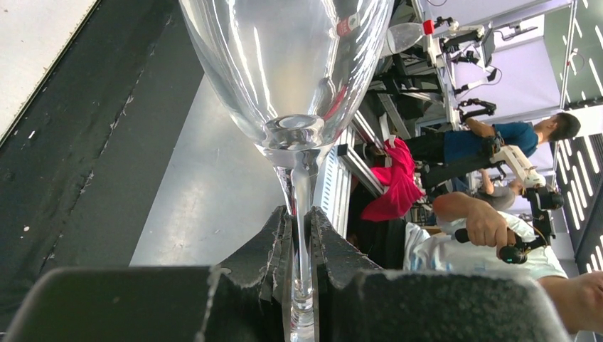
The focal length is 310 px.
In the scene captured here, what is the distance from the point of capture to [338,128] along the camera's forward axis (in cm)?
10.8

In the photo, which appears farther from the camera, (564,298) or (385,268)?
(385,268)

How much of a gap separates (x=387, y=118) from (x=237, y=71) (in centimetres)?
337.8

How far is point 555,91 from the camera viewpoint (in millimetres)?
3019

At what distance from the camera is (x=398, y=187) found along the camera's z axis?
0.871 meters

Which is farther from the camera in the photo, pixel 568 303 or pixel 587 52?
pixel 587 52

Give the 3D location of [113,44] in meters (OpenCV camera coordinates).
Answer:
(-0.196, -0.132, 0.311)

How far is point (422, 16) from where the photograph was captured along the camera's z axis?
6.824 ft

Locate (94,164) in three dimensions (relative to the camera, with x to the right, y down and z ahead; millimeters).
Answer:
(-197, -9, 284)

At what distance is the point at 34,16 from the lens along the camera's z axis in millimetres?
259

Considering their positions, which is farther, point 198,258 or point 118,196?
point 198,258

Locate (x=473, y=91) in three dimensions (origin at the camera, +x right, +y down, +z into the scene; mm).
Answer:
(1808, -886, 3288)

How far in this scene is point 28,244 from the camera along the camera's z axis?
9.37 inches

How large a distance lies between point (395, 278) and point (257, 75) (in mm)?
78

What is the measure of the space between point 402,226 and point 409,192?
0.749 ft

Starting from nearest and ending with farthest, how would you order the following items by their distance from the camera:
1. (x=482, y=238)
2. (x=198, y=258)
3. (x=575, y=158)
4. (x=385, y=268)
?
(x=198, y=258), (x=482, y=238), (x=385, y=268), (x=575, y=158)

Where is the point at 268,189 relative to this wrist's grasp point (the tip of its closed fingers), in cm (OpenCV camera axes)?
(-5.8, 0.5, 34.5)

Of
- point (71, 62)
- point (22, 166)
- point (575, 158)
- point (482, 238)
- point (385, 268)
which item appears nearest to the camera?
point (22, 166)

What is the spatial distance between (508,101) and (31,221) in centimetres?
382.6

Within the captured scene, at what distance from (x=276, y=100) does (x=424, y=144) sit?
8.815 feet

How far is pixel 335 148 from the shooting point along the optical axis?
71.7 cm

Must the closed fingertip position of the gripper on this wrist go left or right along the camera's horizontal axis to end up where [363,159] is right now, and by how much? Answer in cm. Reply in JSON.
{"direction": "right", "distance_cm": 15.6}

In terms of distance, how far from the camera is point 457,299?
0.031 metres

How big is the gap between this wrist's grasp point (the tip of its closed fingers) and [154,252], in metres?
0.242

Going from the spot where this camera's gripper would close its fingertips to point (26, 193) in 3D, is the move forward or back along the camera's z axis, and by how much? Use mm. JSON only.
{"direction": "forward", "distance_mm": 92}

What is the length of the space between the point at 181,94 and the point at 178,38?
7.1cm

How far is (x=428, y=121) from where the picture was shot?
334.7 centimetres
